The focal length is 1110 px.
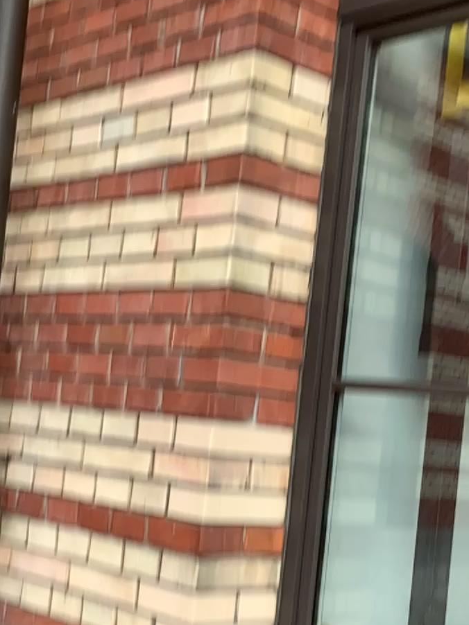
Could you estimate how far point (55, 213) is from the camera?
2787 millimetres

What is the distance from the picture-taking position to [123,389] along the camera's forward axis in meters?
2.51

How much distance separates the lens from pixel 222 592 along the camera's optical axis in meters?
2.30

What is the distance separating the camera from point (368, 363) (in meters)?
2.70

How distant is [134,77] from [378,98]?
1.94ft

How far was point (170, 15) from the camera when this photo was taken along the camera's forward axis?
2581mm

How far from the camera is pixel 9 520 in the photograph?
277 cm

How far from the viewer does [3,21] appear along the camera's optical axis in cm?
278

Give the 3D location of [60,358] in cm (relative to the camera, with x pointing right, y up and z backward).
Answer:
(-42, -11, -270)

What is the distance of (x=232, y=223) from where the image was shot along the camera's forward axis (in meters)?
2.35

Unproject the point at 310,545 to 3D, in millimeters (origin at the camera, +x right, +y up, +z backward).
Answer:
(167, -509, -2393)

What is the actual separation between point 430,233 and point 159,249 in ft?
2.16

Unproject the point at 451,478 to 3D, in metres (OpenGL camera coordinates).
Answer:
(0.53, -0.41, -2.70)

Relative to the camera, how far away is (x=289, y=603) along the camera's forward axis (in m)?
2.36
